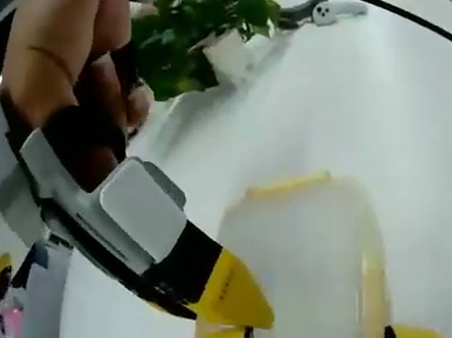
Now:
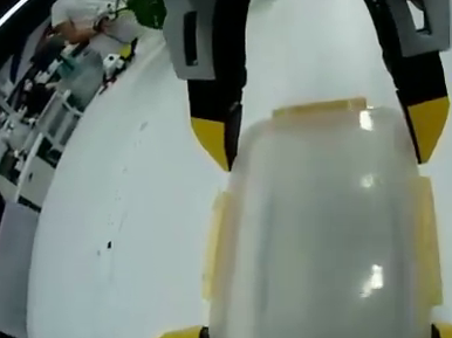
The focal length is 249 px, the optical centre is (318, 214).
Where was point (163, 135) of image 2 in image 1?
hidden
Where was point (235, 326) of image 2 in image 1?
out of view
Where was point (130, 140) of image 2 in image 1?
hidden
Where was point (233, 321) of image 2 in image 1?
out of view
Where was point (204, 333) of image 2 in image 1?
on the gripper
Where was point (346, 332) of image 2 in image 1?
out of view
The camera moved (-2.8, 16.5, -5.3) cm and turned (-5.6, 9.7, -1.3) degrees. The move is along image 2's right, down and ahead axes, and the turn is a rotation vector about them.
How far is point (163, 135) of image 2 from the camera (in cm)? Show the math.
Match in image 1: hidden, so can't triangulate
Depth ≈ 29.5 cm
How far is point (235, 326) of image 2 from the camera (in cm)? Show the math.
Match in image 1: out of view, so can't triangulate
Depth ≈ 14.7 cm
